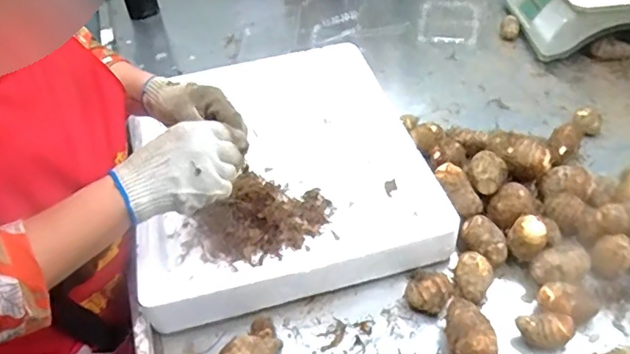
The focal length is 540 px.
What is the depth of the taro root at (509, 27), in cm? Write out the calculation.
Edge pixels: (509, 14), (509, 41)
True size ≈ 5.0 cm
Size in pixels = 41 − 14 = 27 px
Depth = focal length × true size / size in pixels = 540 × 5.0 / 27 = 100.0 cm
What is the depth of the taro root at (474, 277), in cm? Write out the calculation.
Edge pixels: (474, 251), (474, 303)
True size ≈ 6.2 cm
Size in pixels = 303 − 251 = 52 px
Depth = focal length × true size / size in pixels = 540 × 6.2 / 52 = 64.4 cm
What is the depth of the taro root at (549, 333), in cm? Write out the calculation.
Edge pixels: (517, 327), (575, 327)
True size ≈ 6.4 cm
Size in pixels = 575 − 517 = 58 px
Depth = focal length × true size / size in pixels = 540 × 6.4 / 58 = 59.6 cm
